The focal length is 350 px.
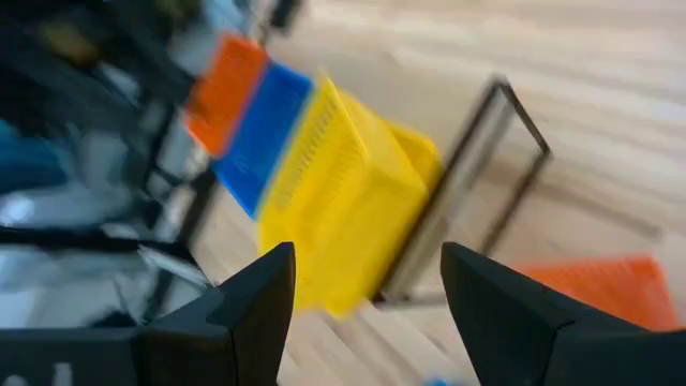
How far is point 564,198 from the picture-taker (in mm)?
374

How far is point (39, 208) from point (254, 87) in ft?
4.287

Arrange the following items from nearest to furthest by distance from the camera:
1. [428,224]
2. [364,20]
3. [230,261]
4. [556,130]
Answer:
[428,224] → [556,130] → [364,20] → [230,261]

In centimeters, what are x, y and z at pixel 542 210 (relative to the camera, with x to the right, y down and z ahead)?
(22.4, 1.7, 38.5)

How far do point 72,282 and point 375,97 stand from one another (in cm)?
108.0

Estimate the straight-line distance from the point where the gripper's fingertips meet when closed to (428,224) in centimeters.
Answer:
17.0

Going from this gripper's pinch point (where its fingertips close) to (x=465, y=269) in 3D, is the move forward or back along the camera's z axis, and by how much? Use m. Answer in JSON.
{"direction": "back", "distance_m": 0.020}

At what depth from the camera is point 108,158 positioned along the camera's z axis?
1191mm

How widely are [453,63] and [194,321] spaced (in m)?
0.517

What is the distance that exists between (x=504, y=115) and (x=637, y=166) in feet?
0.583

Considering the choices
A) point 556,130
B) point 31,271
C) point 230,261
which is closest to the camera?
point 556,130

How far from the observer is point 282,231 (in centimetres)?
33.0

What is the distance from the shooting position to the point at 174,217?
96.5 centimetres

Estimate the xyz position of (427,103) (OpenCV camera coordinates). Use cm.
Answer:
(12.5, -13.5, 50.8)

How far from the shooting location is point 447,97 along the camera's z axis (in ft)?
1.607

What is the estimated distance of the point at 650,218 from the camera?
12.83 inches

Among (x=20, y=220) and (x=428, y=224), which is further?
(x=20, y=220)

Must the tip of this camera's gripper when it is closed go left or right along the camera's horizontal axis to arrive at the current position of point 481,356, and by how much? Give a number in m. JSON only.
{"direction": "right", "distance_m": 0.023}

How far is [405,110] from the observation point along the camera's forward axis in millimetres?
530

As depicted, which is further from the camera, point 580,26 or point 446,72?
point 446,72

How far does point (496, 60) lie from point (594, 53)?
0.107 meters

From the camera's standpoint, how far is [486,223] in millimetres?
421

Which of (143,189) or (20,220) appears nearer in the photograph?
(143,189)

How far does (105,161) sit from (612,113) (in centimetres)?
140.2

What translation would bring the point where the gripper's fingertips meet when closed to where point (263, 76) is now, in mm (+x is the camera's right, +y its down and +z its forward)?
(-101, -156, 290)

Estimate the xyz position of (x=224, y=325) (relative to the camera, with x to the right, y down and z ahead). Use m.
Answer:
(-0.020, 0.022, 0.058)

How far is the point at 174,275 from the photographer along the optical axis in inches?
34.09
